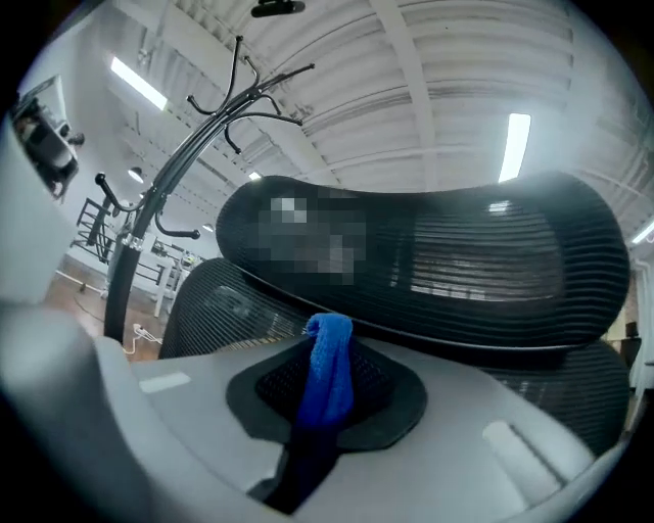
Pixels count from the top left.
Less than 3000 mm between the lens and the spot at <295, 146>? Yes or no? Yes
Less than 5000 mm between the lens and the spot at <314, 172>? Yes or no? Yes
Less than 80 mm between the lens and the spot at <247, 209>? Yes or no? No
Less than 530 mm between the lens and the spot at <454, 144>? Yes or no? No
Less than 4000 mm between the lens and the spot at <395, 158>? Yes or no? Yes
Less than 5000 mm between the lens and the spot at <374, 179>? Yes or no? Yes
